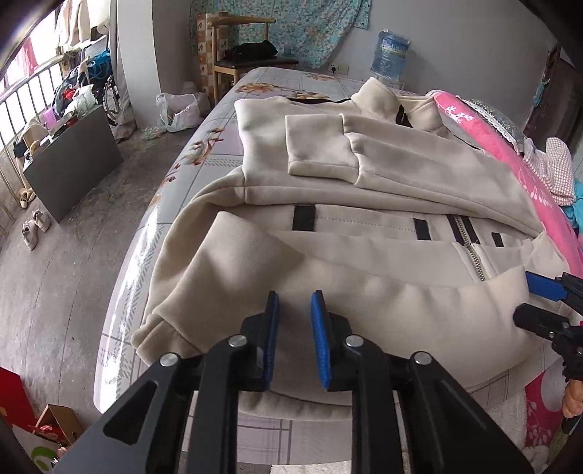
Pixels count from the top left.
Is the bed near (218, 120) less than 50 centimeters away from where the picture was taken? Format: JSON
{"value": true}
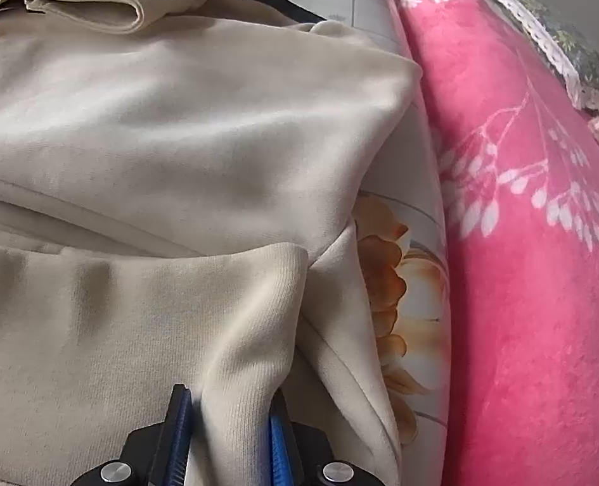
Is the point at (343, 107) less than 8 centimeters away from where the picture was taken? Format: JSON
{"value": false}
